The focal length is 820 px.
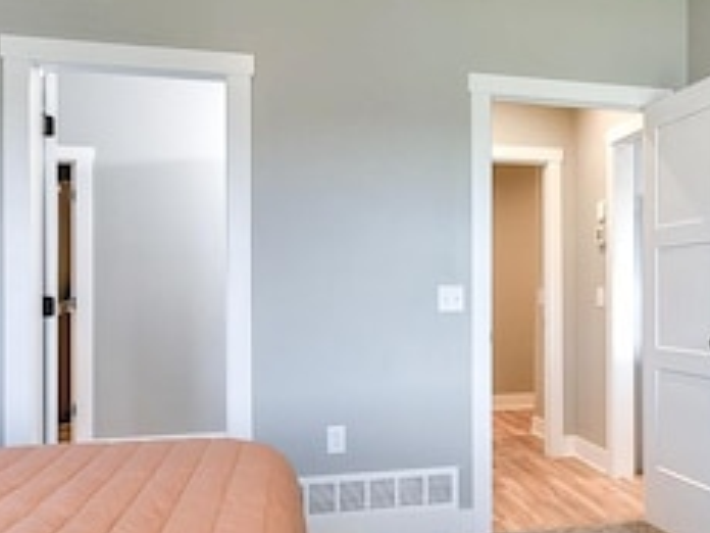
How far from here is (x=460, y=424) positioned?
3.65 meters

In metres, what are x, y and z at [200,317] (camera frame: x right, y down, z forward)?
(-0.95, 0.35, 6.01)

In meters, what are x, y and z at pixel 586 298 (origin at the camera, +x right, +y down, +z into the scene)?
(1.51, 0.21, 5.18)

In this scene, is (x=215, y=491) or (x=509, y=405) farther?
(x=509, y=405)

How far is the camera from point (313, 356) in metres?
3.63

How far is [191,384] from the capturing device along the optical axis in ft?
19.6

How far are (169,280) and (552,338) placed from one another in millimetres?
2610

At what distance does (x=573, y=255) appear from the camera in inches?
211

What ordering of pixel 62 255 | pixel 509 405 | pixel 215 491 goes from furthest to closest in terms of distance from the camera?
pixel 509 405
pixel 62 255
pixel 215 491

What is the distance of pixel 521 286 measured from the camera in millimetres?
7660

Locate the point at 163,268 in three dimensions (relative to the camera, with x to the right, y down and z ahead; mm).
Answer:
(-1187, 20, 6099)

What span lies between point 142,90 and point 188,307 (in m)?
1.47

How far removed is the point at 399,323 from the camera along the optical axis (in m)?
3.66

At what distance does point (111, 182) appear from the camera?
6.07 meters

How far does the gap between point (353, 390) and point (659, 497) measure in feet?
4.73

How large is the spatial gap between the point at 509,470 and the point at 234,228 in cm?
249

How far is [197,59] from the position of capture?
3.60m

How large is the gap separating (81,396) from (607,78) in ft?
13.1

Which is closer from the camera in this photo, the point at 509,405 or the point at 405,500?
the point at 405,500

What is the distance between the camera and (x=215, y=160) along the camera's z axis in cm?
609

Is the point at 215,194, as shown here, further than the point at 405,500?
Yes

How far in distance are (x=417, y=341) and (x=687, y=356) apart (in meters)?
1.18

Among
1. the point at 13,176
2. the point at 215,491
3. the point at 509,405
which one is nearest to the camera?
the point at 215,491
